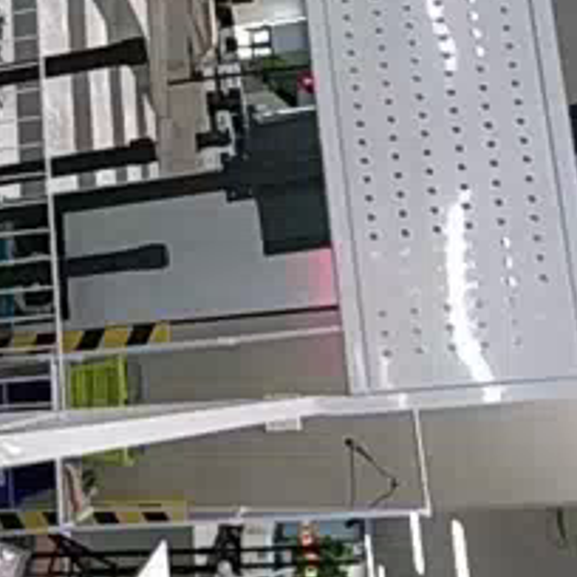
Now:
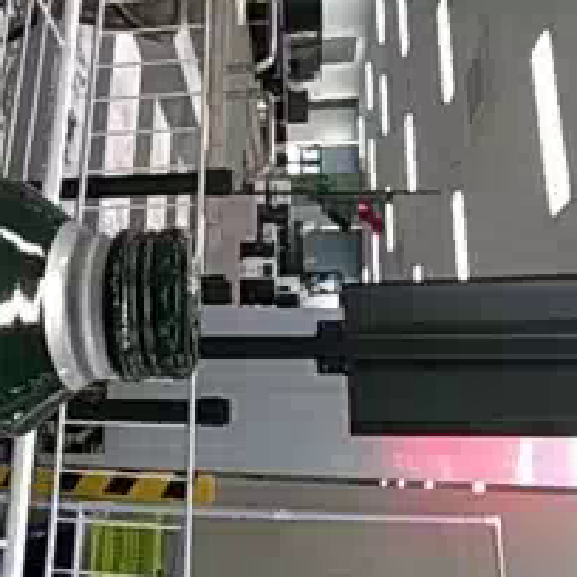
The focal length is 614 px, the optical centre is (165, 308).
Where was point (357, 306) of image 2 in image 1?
[264, 136]
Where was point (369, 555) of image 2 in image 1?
[302, 364]
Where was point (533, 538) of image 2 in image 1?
hidden
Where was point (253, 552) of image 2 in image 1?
[207, 380]
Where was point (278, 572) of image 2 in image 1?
[230, 392]
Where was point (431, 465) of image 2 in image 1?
hidden
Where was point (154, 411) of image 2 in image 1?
[102, 262]
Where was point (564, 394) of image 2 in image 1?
hidden
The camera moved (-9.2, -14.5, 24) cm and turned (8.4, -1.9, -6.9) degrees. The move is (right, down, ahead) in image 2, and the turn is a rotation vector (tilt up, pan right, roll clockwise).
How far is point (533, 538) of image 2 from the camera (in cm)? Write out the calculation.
Match in image 1: hidden, so can't triangulate
Depth by eye ≈ 165.5 cm
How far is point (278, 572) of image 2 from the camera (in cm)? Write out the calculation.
Match in image 1: (230, 392)
Lens distortion: small
Without the rotation = (230, 392) rotated by (-8.4, 1.9, 6.9) degrees = (237, 495)
Parallax in y = 495 - 572 = -77 px
Pixels from centre = 495 - 308 = 187 px
Depth = (focal length · move down - pixels from centre · move ahead) / parallax = (614 · (-14.5) - 187 · 24) / (-77) = (-8903 - 4488) / (-77) = -13391 / (-77) = 173.9 cm
